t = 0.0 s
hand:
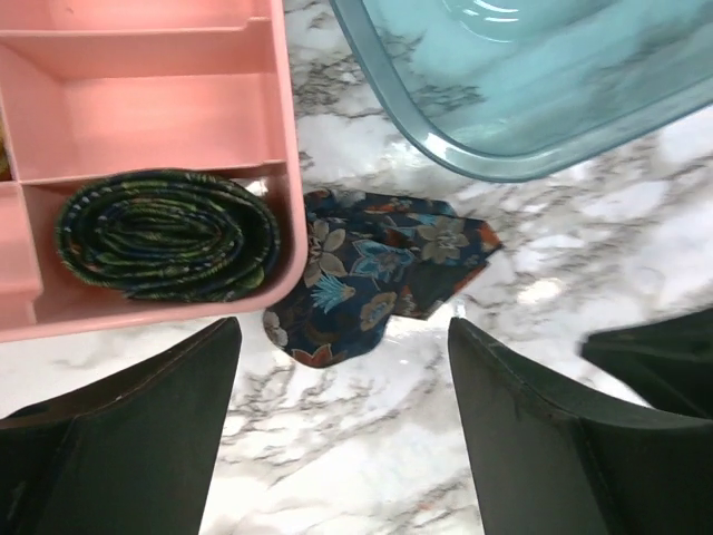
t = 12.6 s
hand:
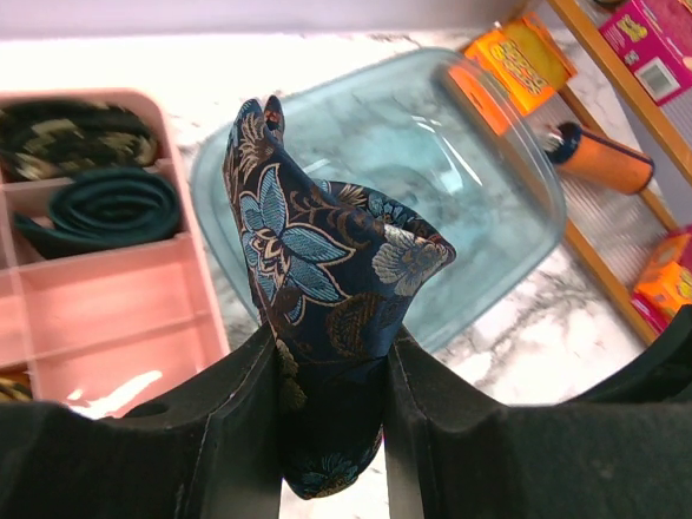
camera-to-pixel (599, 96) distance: 69.0 centimetres
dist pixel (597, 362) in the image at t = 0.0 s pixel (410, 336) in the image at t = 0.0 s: 11.5 centimetres
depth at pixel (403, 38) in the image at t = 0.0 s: 27.2 centimetres
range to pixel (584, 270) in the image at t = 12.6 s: 58.3 centimetres
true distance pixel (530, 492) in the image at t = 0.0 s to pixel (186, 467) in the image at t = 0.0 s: 7.8 centimetres
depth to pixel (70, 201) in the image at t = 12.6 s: 32.5 centimetres
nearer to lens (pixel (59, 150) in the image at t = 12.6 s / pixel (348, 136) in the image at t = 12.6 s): Pixel (59, 150) in the image at t = 12.6 s
